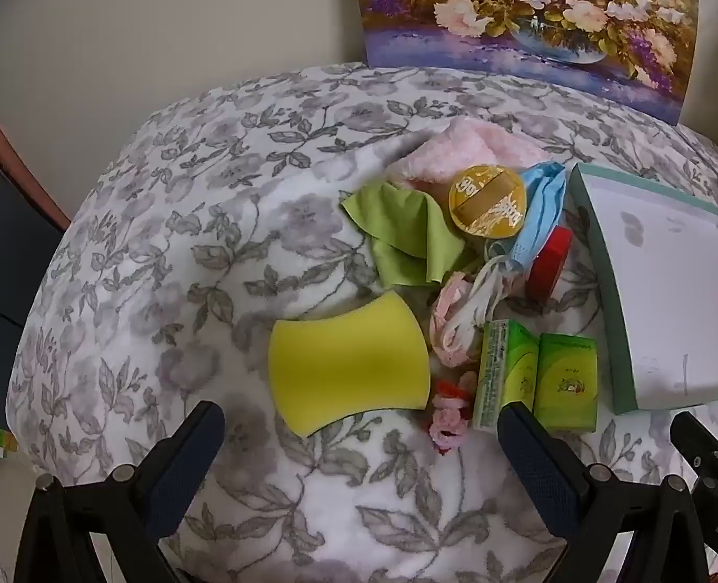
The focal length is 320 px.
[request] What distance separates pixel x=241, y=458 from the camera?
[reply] 196 millimetres
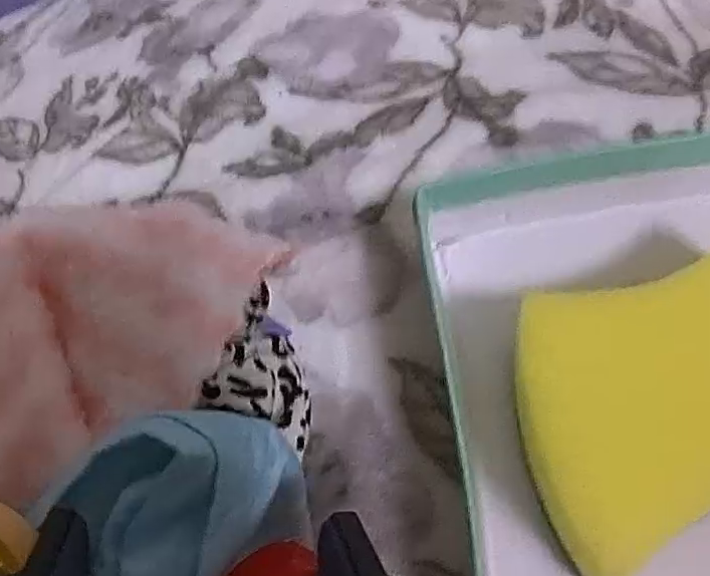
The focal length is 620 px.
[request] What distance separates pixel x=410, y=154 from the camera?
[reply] 223 millimetres
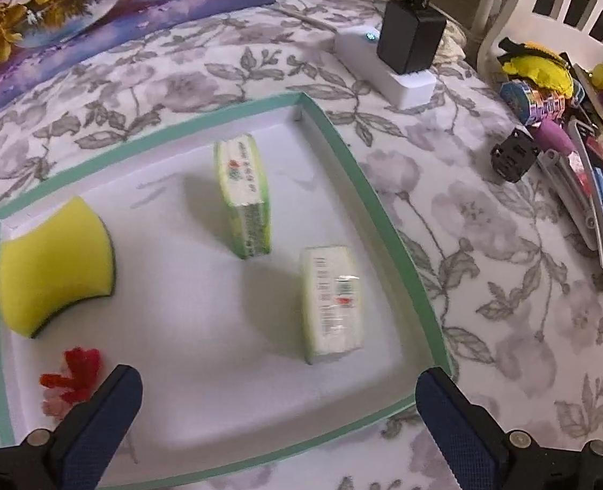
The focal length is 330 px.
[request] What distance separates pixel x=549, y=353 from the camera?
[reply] 190 millimetres
